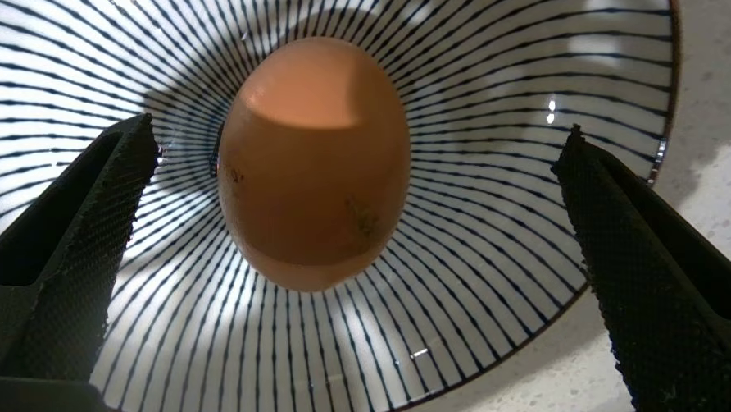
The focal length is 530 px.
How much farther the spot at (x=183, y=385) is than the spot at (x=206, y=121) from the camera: 2.2 cm.
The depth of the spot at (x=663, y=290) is 9.2 cm.
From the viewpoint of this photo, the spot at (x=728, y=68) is 16.7 cm away.
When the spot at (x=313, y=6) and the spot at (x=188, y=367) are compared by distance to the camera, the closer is the spot at (x=313, y=6).
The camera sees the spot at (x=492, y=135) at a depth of 15.9 cm.
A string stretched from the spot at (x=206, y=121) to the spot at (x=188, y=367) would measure 7.9 cm.
